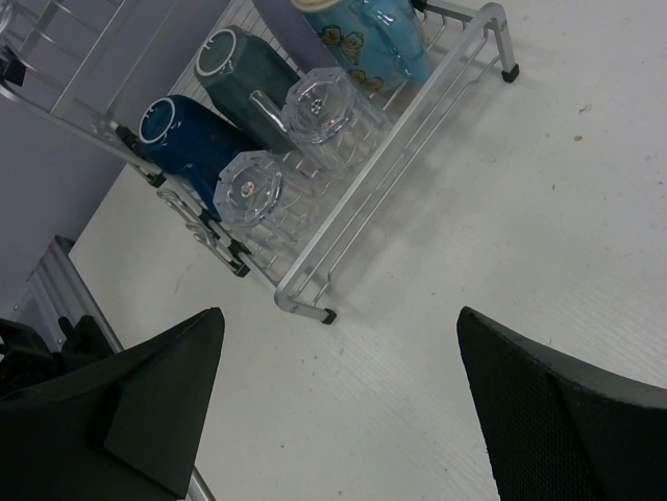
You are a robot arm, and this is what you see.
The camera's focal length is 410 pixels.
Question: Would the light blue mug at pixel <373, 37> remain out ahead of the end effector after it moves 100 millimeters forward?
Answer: yes

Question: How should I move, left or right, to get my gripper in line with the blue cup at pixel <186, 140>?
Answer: left

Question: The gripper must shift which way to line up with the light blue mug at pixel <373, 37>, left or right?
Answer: right

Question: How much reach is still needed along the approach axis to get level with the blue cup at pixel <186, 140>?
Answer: about 233 millimeters

